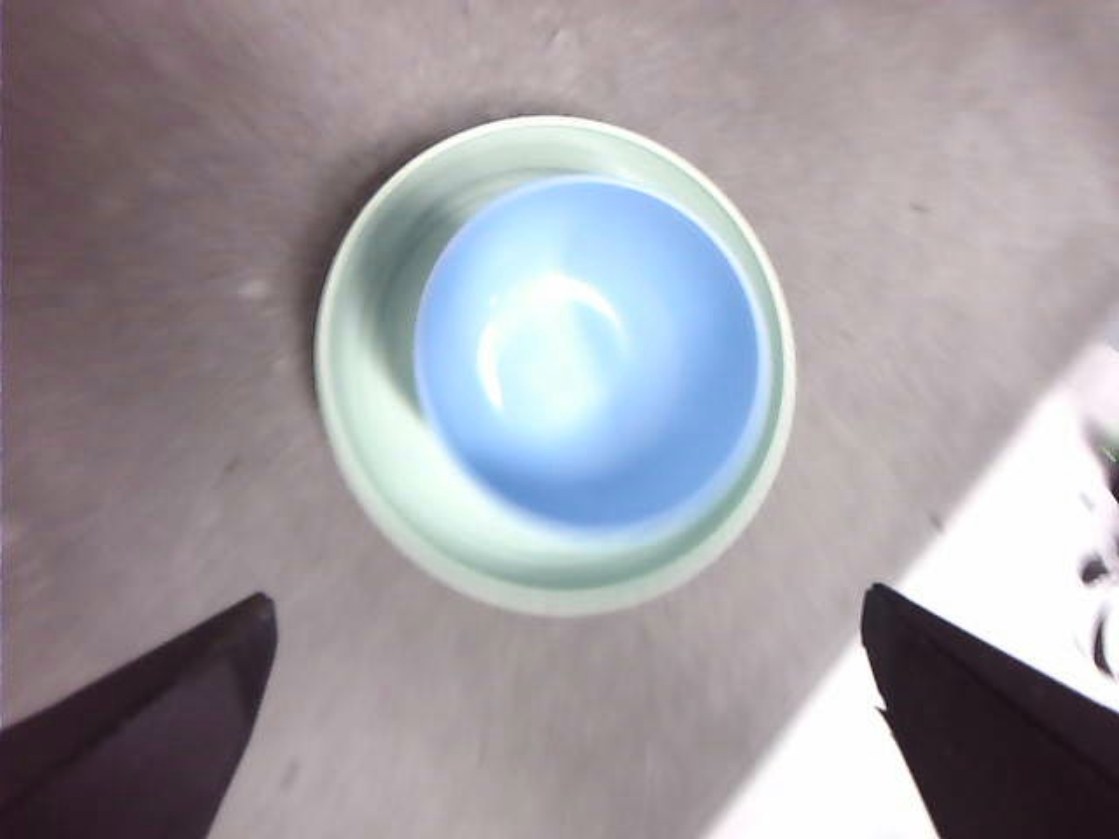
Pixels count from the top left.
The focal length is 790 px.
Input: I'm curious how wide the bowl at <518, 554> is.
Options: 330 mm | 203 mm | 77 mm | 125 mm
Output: 203 mm
